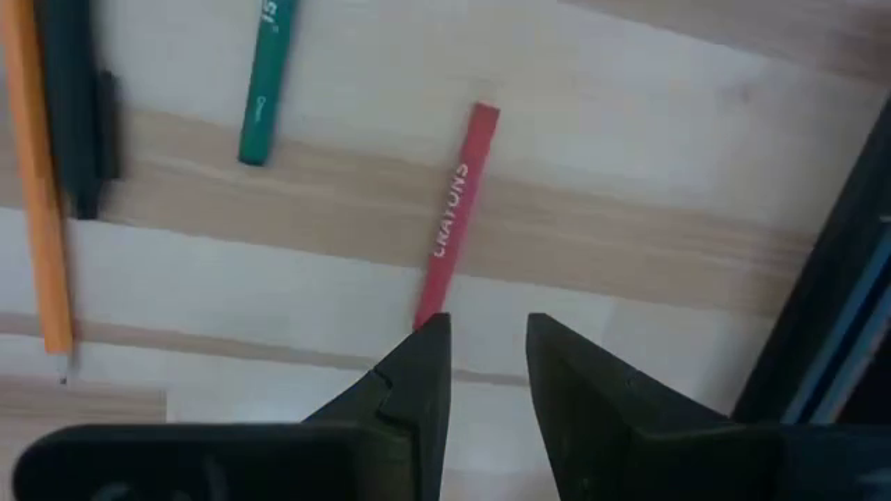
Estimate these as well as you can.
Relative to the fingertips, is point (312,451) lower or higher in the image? lower
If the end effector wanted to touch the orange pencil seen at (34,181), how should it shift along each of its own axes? left by 12.8 cm, up by 3.0 cm, forward by 3.1 cm
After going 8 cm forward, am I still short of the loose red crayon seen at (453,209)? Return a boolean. false
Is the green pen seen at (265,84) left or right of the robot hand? left
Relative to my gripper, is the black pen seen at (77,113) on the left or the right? left
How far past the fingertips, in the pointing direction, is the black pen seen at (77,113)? 3.1 cm
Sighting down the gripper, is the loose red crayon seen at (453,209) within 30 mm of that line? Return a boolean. true
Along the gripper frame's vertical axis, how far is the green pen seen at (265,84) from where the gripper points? up by 5.6 cm
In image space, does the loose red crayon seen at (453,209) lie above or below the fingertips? above
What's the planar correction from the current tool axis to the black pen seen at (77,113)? left by 11.0 cm, up by 4.9 cm
